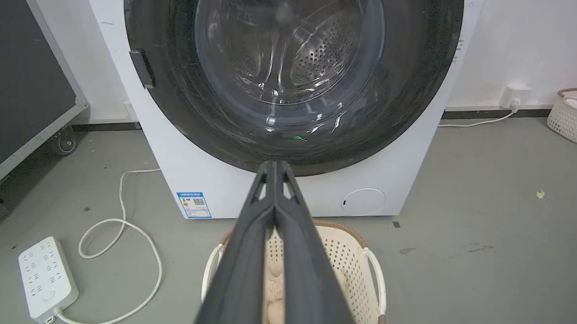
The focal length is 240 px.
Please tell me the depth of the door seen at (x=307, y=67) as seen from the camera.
approximately 44.2 centimeters
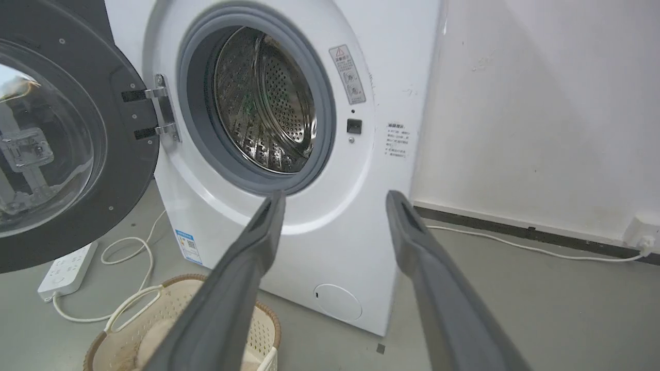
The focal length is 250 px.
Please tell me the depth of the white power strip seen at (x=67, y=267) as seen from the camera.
approximately 71.8 centimeters
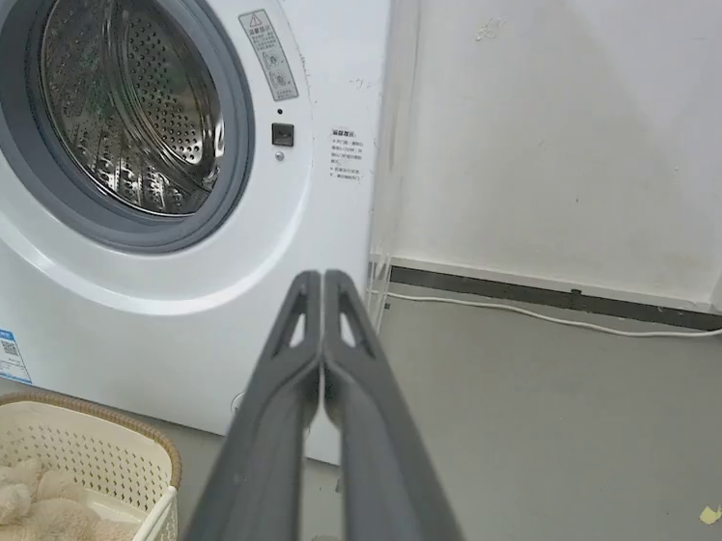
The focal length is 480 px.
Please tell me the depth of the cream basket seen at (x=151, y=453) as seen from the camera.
approximately 53.8 centimeters
